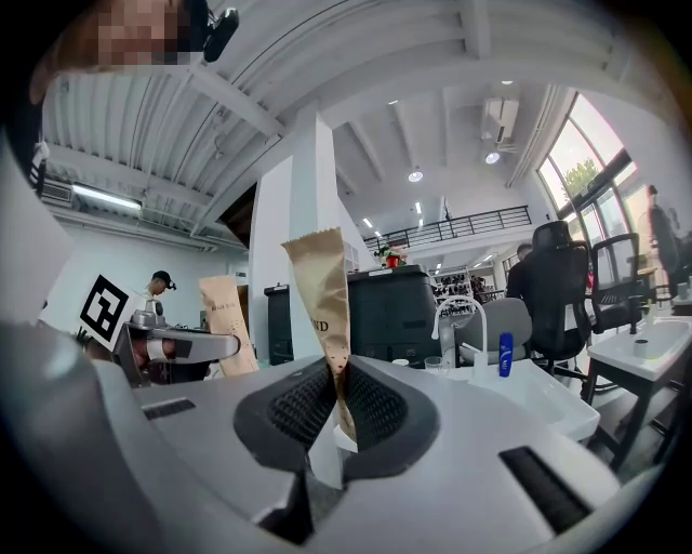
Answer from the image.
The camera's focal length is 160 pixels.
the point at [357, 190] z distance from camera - 6.50 m
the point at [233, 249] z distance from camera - 3.78 m
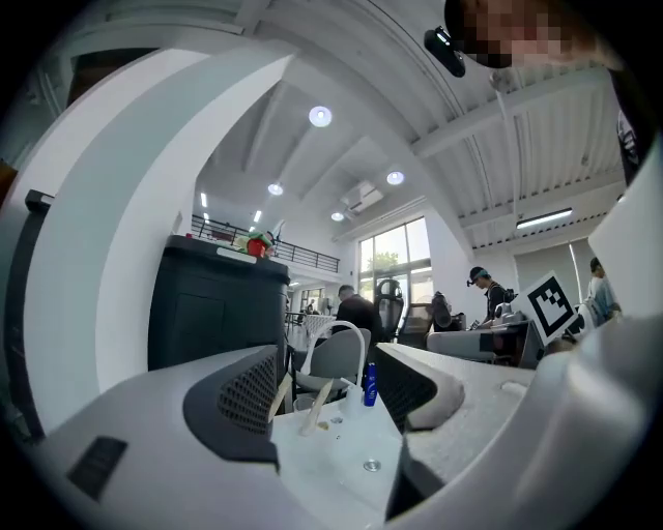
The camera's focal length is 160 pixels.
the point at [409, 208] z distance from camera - 5.06 m
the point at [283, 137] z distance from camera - 3.88 m
